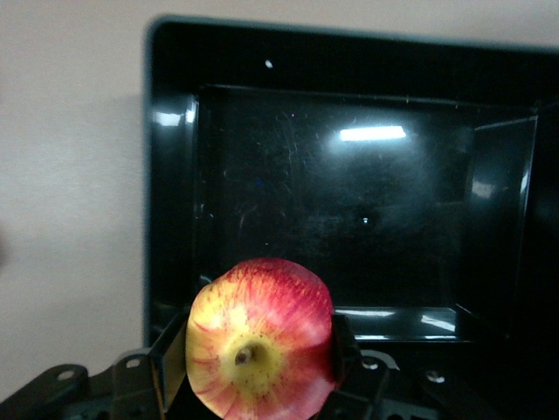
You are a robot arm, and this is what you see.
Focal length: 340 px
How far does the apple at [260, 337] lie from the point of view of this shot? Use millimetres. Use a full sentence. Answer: Measured from the camera, the apple at [260, 337] is 134 millimetres away.
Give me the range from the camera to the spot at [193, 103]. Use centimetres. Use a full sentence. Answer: In this image, the depth of the spot at [193, 103] is roughly 27.6 centimetres.
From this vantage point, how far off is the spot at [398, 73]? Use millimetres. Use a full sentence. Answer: Along the camera's viewing axis, the spot at [398, 73] is 239 millimetres out.
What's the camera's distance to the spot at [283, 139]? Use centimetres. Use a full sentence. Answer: The camera is separated from the spot at [283, 139] by 28.7 centimetres.
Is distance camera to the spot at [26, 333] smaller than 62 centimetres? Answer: yes
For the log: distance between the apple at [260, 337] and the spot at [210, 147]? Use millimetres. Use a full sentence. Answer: The straight-line distance between the apple at [260, 337] and the spot at [210, 147] is 190 millimetres.
